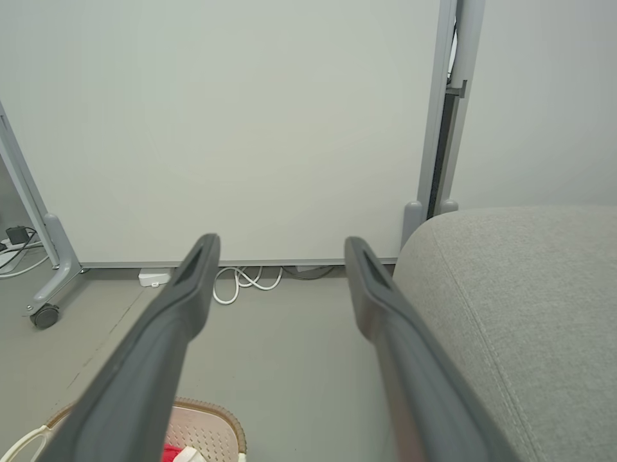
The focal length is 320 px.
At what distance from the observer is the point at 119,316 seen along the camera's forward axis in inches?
31.53

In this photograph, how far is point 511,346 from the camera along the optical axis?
0.899ft

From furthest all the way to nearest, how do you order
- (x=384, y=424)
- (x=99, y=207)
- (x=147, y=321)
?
(x=99, y=207)
(x=384, y=424)
(x=147, y=321)

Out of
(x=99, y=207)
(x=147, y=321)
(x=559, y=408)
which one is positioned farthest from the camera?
(x=99, y=207)

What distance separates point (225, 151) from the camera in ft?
2.349

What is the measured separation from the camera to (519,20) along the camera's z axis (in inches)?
23.16

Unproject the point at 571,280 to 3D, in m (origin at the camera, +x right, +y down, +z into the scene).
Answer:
(0.254, 0.048, 0.315)

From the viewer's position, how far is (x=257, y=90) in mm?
651

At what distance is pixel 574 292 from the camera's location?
11.88 inches

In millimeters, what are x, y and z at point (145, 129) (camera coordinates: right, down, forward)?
(-376, -233, 693)

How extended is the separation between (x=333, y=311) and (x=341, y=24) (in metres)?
0.634

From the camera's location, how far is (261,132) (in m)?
0.694

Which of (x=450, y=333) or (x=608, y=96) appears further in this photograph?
(x=608, y=96)

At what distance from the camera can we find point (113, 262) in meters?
0.886

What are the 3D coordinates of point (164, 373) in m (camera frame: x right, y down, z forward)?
(-0.032, 0.032, 0.067)

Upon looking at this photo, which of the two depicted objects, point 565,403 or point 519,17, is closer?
point 565,403

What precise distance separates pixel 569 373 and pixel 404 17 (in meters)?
0.611

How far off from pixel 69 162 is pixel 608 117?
4.034 ft

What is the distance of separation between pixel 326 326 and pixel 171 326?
2.385 ft

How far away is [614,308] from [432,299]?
6.22 inches

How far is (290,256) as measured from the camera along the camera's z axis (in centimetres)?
86.0

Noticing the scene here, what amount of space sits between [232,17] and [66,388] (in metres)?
0.832

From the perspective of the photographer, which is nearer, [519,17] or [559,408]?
[559,408]
